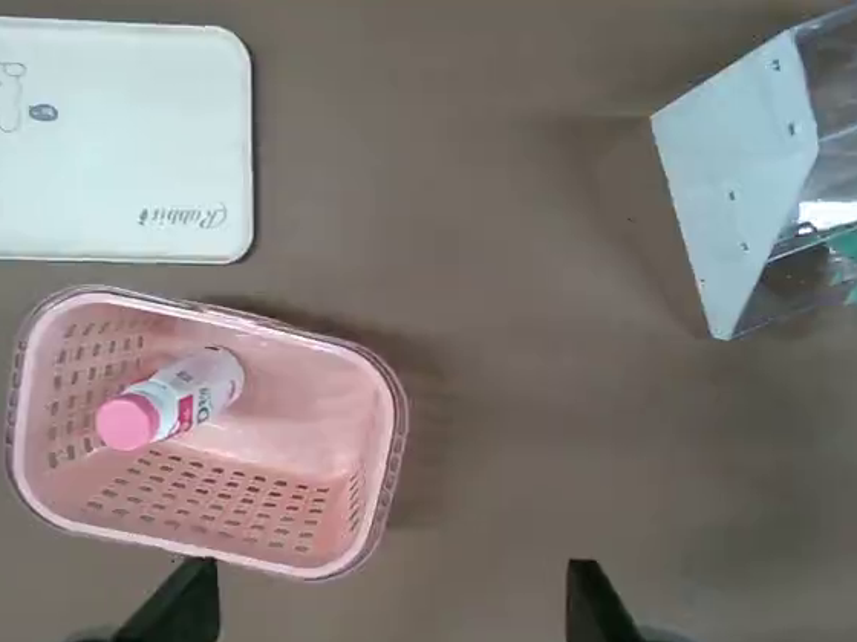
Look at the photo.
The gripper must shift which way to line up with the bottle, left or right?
left
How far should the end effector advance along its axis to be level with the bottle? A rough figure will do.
27cm
